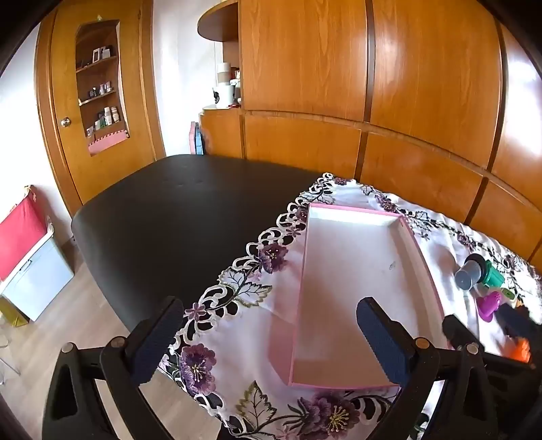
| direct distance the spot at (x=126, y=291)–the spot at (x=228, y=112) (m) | 0.641 |
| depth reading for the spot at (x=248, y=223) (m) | 0.384 |
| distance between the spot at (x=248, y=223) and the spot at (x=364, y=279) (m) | 0.224 |
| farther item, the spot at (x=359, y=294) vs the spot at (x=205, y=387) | spot at (x=359, y=294) |
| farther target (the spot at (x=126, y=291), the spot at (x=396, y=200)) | spot at (x=396, y=200) |
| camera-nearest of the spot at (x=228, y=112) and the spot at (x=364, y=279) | spot at (x=364, y=279) |
